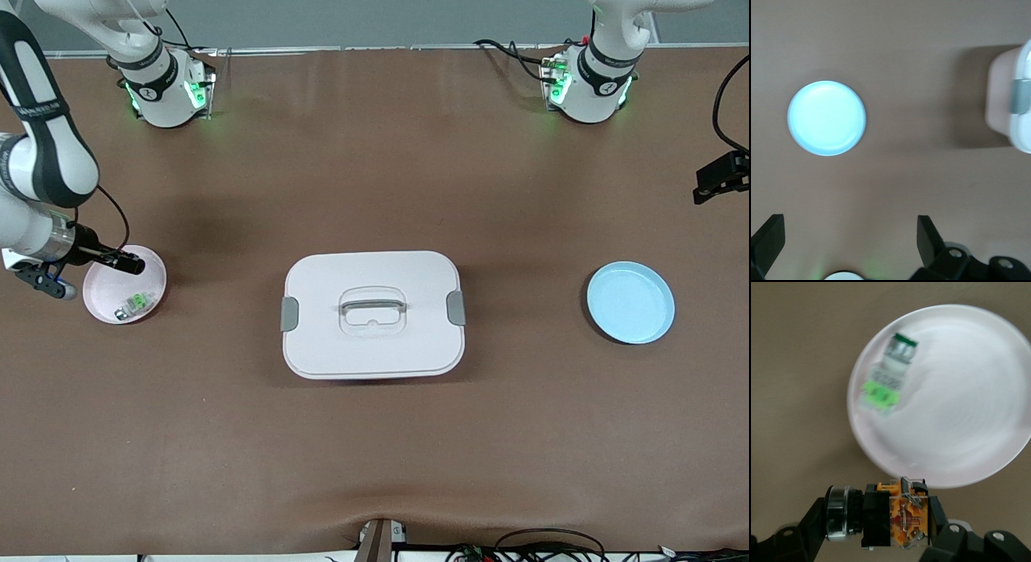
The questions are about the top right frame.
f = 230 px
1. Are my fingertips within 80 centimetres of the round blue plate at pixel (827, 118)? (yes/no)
yes
